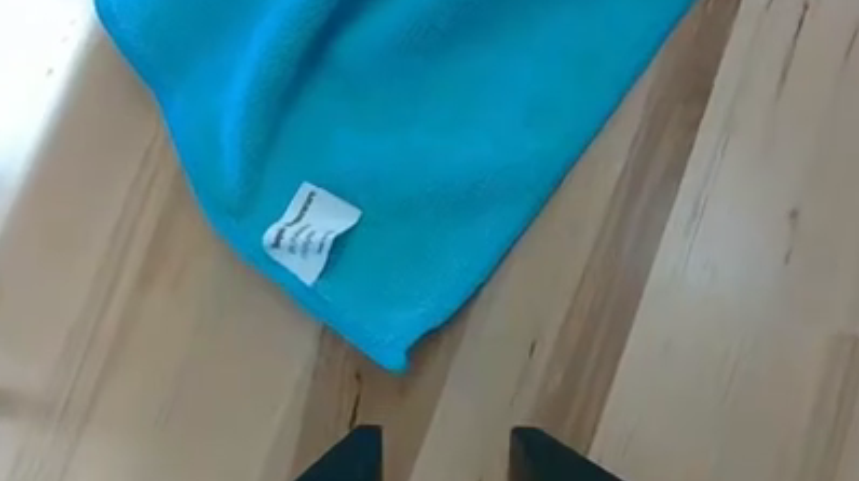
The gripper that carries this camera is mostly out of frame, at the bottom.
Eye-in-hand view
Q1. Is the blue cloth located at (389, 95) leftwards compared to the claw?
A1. Yes

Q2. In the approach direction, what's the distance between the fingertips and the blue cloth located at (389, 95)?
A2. The blue cloth located at (389, 95): 14.2 cm.

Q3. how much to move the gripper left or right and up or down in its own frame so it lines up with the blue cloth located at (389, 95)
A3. The gripper should go 1.2 cm to the left and 5.3 cm up.

